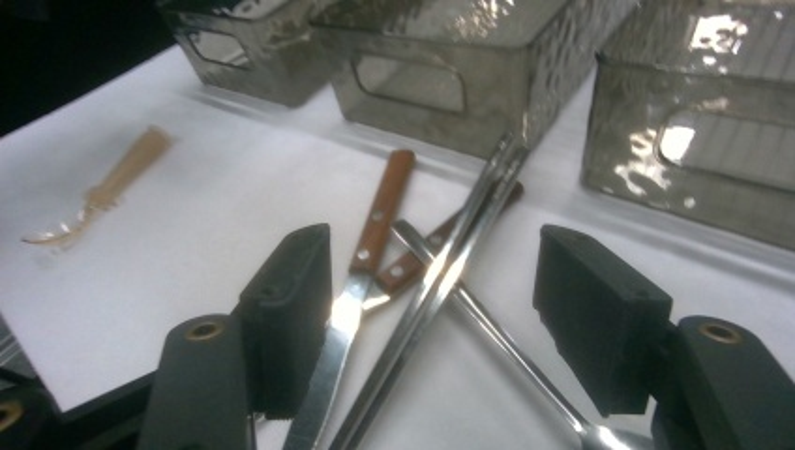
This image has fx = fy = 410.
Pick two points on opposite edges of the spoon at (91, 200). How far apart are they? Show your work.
Real size ≈ 11.9 cm
Opposite edges: (43, 243), (167, 135)
Apparent size = √((167 - 43)² + (243 - 135)²) = 164 px
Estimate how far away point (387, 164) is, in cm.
27.6
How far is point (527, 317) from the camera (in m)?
0.18
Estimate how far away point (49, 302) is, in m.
0.25
